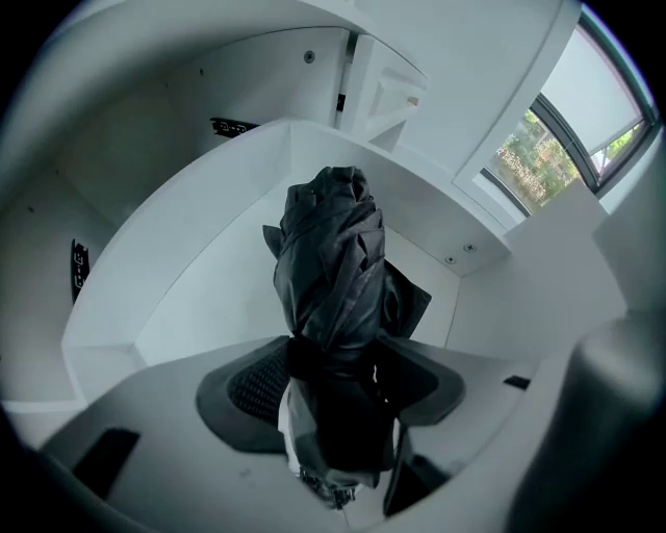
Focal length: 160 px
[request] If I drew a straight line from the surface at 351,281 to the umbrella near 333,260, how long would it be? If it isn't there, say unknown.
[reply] 1.7 cm.
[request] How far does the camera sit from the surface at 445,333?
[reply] 15.7 cm.
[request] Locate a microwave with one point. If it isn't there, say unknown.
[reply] unknown
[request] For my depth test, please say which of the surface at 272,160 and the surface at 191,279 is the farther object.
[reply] The surface at 272,160.
